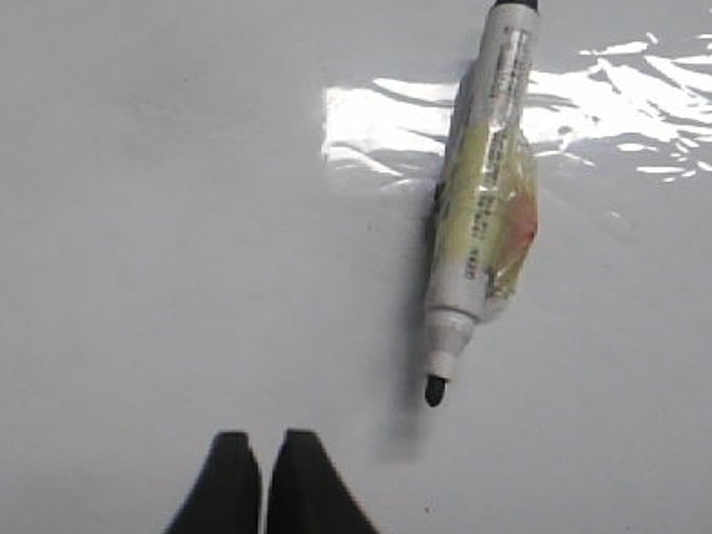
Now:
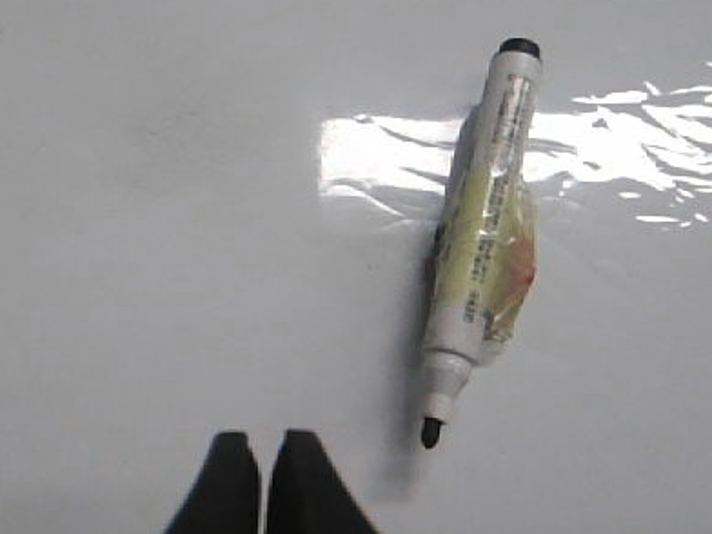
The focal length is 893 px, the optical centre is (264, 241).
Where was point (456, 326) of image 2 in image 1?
[458, 283]
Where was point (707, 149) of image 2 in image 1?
[710, 98]
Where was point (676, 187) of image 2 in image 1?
[679, 137]
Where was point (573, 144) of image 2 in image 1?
[573, 97]
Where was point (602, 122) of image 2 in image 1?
[602, 74]
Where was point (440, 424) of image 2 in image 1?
[444, 381]
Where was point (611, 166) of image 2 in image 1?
[612, 118]
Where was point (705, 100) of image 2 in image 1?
[708, 48]
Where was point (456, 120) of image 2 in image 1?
[454, 78]
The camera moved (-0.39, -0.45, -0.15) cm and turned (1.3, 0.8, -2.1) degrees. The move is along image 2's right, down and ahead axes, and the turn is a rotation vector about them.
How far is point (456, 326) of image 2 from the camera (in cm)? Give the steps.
Match in image 1: (458, 283)
Lens distortion: small
Corrected for the turn = (458, 283) rotated by (-1.3, -0.8, 2.1) degrees = (443, 310)
Shift in y = 310 - 326 = -16 px
Pixels from centre = 310 - 241 = 69 px
Depth = (focal length * move down - pixels from centre * move ahead) / shift = (893 * (-0.45) - 69 * (-0.15)) / (-16) = (-401.85 - (-10.35)) / (-16) = -391.5 / (-16) = 24.5 cm
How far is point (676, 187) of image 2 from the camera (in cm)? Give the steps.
Match in image 1: (679, 137)
Lens distortion: small
Corrected for the turn = (679, 137) rotated by (-1.3, -0.8, 2.1) degrees = (666, 173)
Shift in y = 173 - 187 = -14 px
Pixels from centre = 173 - 241 = -68 px
Depth = (focal length * move down - pixels from centre * move ahead) / shift = (893 * (-0.45) - (-68) * (-0.15)) / (-14) = (-401.85 - 10.2) / (-14) = -412.05 / (-14) = 29.4 cm
